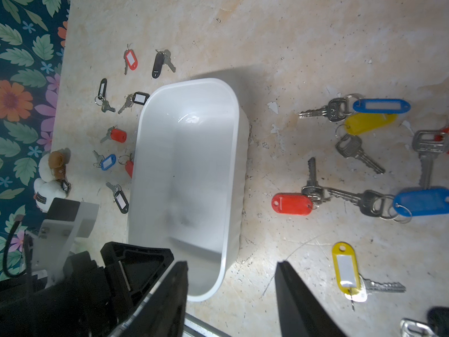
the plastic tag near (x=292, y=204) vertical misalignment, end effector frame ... Down: 2.2 inches
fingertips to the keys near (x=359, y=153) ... Right: 5.8 inches; up: 0.3 inches; forward: 5.1 inches
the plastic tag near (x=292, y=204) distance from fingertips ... 6.3 inches
